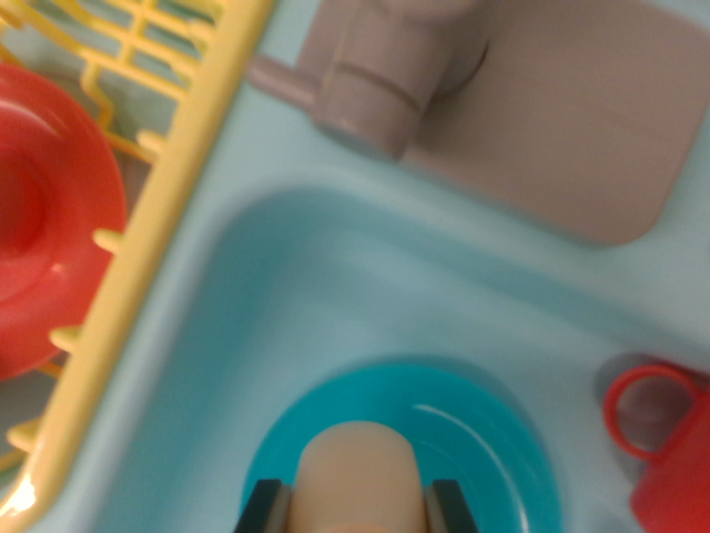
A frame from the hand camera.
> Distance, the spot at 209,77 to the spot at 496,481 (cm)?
About 14.1 cm apart.
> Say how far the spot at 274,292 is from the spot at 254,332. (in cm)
About 1.4 cm.
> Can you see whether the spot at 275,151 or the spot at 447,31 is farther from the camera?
Probably the spot at 275,151.
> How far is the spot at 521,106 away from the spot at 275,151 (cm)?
Straight line: 5.7 cm.
